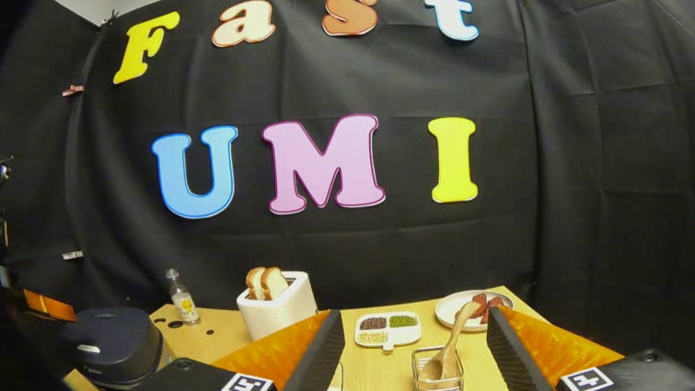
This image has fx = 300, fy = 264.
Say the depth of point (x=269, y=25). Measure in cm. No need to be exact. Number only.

85

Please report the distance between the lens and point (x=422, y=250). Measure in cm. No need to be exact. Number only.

94

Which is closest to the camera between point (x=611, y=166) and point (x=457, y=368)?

point (x=457, y=368)

